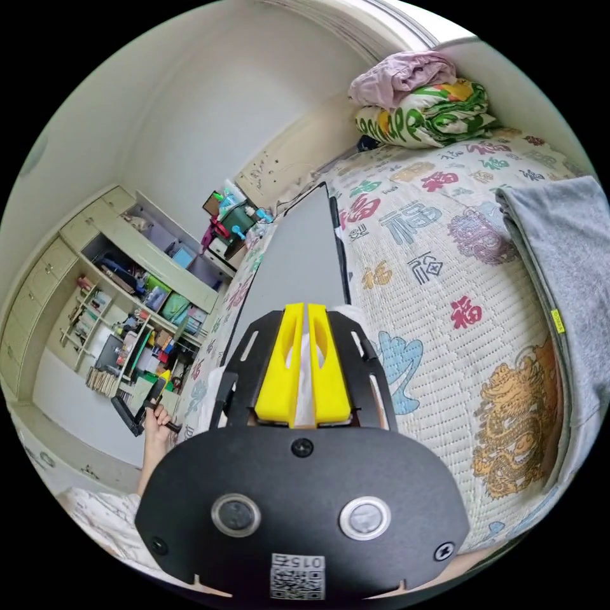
Quick one: the spot at <458, 381> nearer the lens than the spot at <173, 234>?
Answer: Yes
Can you tell me whether the spot at <258, 276> or the spot at <164, 284> is closer to the camera?
Answer: spot at <258, 276>
